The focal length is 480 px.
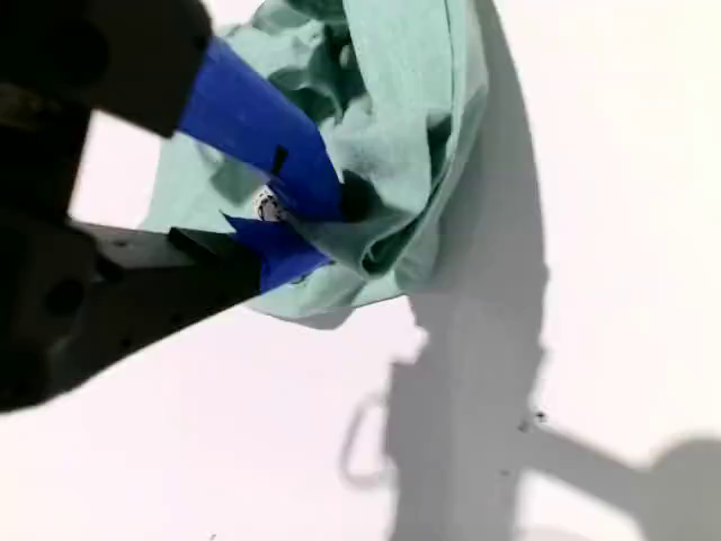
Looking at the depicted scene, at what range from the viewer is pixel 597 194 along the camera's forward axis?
141mm

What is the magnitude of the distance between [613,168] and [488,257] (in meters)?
0.047

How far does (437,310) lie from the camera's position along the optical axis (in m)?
0.174

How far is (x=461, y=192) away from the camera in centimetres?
16.5

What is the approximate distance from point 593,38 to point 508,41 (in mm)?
25

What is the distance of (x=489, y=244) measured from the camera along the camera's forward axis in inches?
6.34

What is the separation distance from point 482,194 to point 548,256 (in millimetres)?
31

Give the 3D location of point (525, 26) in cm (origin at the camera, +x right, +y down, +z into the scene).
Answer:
(4.2, -7.7, 14.8)

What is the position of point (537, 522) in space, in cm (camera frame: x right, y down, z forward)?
(4.9, 9.3, 15.9)

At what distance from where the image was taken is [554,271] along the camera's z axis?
150 millimetres

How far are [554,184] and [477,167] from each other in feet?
0.085

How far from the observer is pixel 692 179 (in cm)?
12.7

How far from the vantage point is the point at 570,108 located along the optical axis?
0.468 feet

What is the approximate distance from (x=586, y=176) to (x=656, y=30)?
4.2 cm

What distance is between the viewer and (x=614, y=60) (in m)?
0.135

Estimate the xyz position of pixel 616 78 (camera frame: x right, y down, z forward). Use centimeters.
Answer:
(6.3, -5.5, 13.5)

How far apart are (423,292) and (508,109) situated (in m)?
0.073

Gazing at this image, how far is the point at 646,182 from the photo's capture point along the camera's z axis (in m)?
0.133
